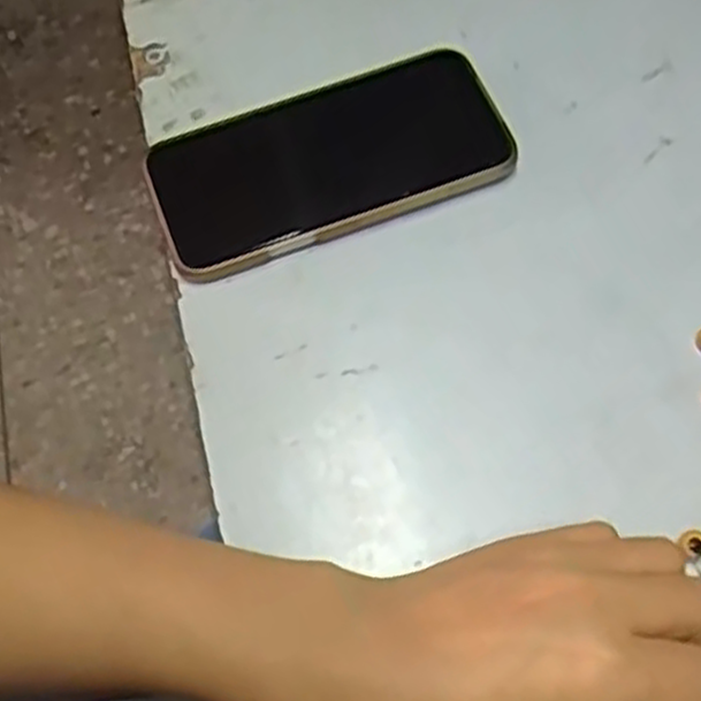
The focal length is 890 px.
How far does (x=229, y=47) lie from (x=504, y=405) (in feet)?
0.766

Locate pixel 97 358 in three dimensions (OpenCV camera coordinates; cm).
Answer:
(-35.9, 1.2, 126.6)

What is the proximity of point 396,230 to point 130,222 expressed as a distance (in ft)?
3.264

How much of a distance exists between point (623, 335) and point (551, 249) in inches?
1.95

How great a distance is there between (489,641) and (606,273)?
0.190m

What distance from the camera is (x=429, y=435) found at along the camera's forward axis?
365mm

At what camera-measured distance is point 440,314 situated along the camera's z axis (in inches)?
15.25

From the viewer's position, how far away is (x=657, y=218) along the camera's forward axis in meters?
0.407

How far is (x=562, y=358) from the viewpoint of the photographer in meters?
0.378

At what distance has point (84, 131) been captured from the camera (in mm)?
1464

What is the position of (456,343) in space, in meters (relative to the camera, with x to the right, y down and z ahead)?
(0.045, -0.003, 0.382)

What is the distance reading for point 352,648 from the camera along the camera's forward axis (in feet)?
0.876

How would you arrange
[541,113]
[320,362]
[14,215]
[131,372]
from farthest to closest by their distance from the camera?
1. [14,215]
2. [131,372]
3. [541,113]
4. [320,362]

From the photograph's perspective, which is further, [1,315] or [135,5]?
[1,315]

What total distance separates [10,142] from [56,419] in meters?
0.550

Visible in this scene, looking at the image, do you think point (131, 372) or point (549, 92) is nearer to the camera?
point (549, 92)

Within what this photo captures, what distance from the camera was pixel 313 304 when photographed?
39.2 cm

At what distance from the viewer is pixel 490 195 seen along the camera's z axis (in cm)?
41.1

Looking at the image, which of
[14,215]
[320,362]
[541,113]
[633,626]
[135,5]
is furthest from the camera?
[14,215]

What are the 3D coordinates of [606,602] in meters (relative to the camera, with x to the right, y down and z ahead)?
(0.077, 0.076, 0.265)

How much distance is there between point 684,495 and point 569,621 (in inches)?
4.45

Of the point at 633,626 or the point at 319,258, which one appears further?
the point at 319,258

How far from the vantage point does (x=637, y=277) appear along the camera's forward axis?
39.2 cm
